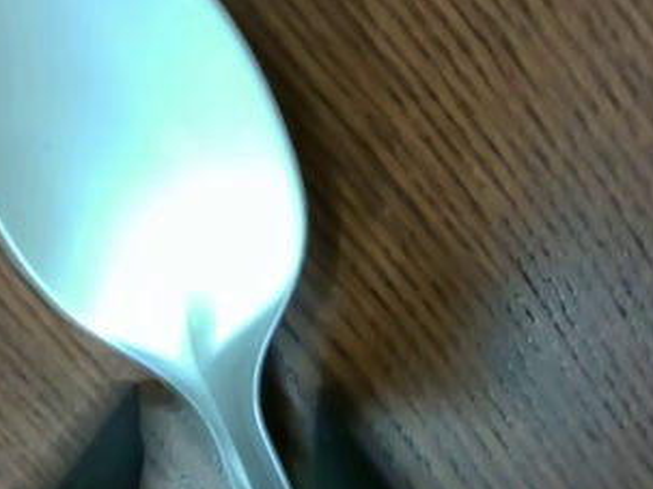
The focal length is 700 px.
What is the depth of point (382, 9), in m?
0.083
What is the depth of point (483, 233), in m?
0.088
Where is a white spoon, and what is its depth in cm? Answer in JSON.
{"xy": [126, 149], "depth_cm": 8.5}
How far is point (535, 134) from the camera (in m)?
0.084
